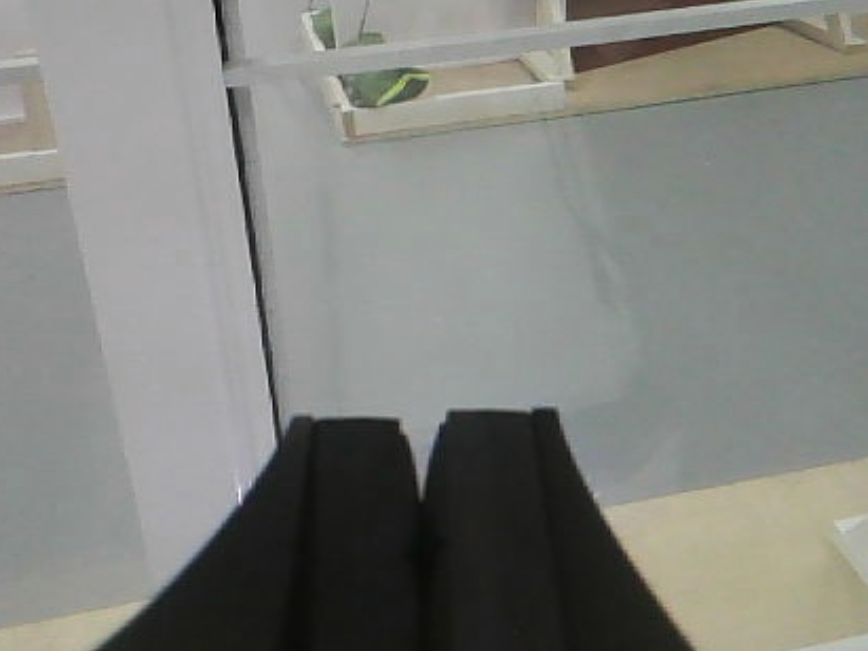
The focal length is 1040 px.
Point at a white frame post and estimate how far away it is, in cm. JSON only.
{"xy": [140, 163], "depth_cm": 46.6}
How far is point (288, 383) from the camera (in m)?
0.554
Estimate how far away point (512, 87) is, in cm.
50.4
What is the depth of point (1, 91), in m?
0.463
